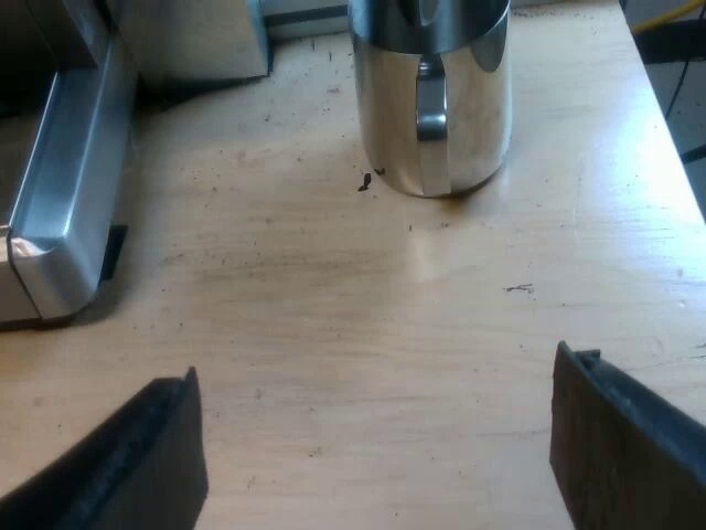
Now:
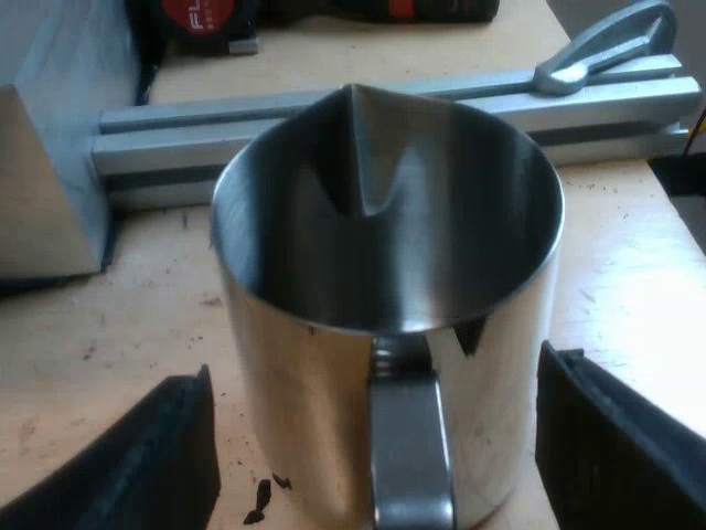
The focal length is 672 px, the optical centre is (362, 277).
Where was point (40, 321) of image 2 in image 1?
[237, 103]
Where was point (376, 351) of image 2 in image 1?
[420, 64]
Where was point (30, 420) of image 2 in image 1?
[241, 149]
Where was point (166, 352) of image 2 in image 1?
[309, 117]
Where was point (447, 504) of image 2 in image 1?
[443, 116]
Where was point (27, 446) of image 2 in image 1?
[242, 161]
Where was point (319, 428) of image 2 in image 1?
[396, 117]
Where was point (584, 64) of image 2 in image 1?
out of view
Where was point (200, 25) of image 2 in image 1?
out of view
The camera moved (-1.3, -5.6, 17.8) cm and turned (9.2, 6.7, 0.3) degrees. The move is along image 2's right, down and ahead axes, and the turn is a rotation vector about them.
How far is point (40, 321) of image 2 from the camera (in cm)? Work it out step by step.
Same point in image 1: (237, 103)
Lens distortion: small
Corrected for the turn = (237, 103) rotated by (-9.2, -6.7, -0.3) degrees = (158, 212)
Disparity in x = 158 - 40 = 118 px
Pixels from centre = 158 - 362 = -204 px
Depth = (focal length * move right - pixels from centre * move ahead) / disparity = (672 * (-1.3) - (-204) * 17.8) / 118 = (-873.6 - (-3631.2)) / 118 = 2757.6 / 118 = 23.4 cm
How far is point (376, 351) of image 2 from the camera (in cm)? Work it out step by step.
Same point in image 1: (420, 64)
Lens distortion: small
Corrected for the turn = (420, 64) rotated by (-9.2, -6.7, -0.3) degrees = (340, 178)
Disparity in y = 178 - 351 = -173 px
Pixels from centre = 178 - 277 = -99 px
Depth = (focal length * move down - pixels from centre * move ahead) / disparity = (672 * (-5.6) - (-99) * 17.8) / (-173) = (-3763.2 - (-1762.2)) / (-173) = -2001 / (-173) = 11.6 cm
